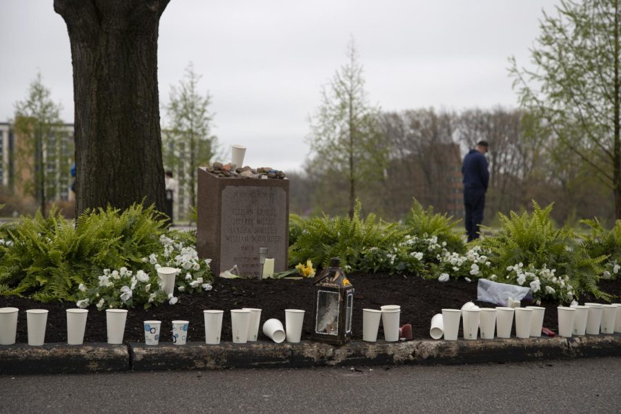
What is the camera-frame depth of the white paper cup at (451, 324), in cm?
525.0
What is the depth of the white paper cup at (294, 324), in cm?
498.8
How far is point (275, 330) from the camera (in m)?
5.01
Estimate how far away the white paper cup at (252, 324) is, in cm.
502.7
